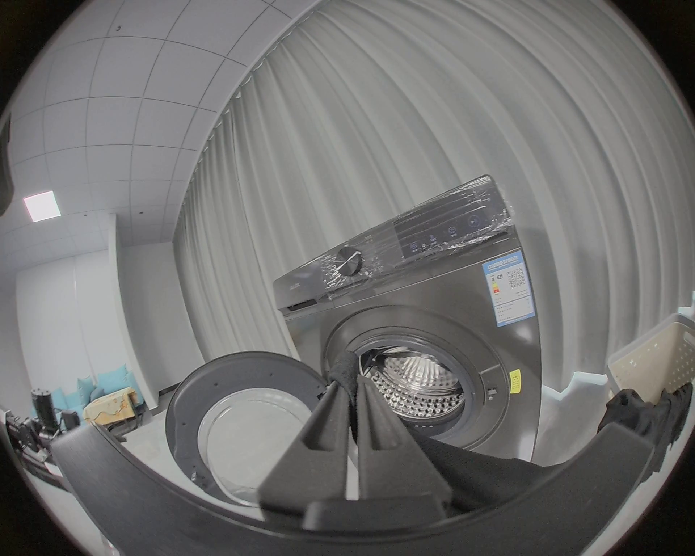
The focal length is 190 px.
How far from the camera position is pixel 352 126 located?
0.82 metres

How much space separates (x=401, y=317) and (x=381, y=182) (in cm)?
72.3

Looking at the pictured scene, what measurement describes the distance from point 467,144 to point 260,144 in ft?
4.23

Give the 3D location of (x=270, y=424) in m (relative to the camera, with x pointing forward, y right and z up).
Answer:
(0.357, -0.183, -0.346)

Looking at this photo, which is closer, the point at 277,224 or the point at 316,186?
the point at 316,186

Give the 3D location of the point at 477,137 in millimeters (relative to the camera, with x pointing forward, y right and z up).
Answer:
(530, 501, 544)

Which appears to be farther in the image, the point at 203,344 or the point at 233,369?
the point at 203,344

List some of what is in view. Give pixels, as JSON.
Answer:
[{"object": "black cloth", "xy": [477, 470]}]

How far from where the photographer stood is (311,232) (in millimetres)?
1031

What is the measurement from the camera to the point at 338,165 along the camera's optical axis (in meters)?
0.89

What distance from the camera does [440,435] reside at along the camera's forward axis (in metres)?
0.35

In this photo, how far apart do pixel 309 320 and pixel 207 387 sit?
0.30 m

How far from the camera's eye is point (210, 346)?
7.959ft

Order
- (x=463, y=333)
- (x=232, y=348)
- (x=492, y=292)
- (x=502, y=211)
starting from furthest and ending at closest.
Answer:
(x=232, y=348), (x=463, y=333), (x=492, y=292), (x=502, y=211)

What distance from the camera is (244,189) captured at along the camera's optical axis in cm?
124.7

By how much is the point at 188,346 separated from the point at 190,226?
234.6 cm

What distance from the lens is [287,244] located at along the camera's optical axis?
3.514 ft

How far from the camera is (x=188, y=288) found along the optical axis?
2701 mm
